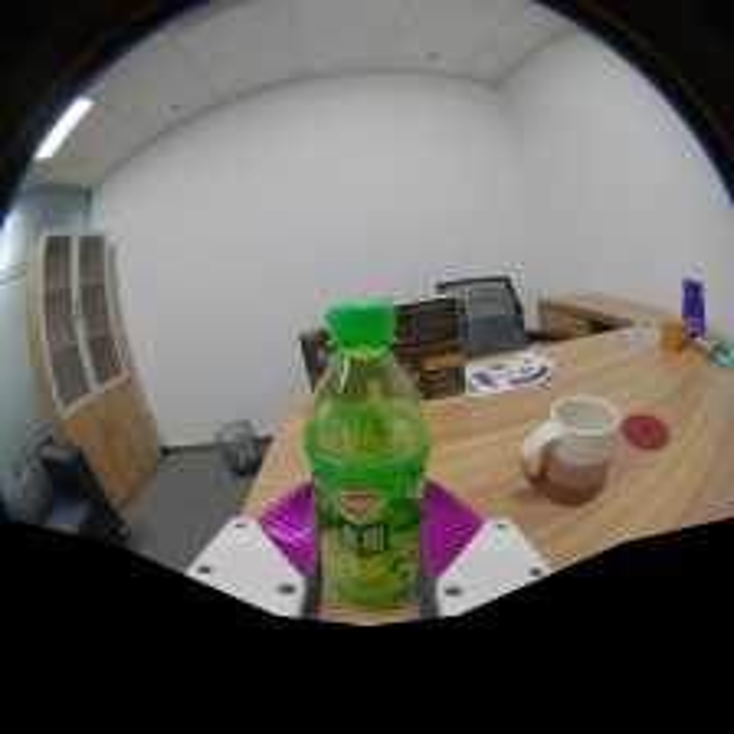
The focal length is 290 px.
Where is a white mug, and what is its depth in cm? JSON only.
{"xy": [578, 447], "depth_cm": 18.4}
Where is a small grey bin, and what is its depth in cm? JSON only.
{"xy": [234, 444], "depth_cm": 152.7}
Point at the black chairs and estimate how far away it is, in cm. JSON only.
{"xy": [496, 319], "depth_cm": 118.1}
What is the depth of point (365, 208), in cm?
147.3
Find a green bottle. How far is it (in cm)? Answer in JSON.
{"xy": [368, 460], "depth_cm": 9.0}
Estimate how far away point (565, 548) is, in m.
0.149
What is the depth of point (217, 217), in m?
1.419
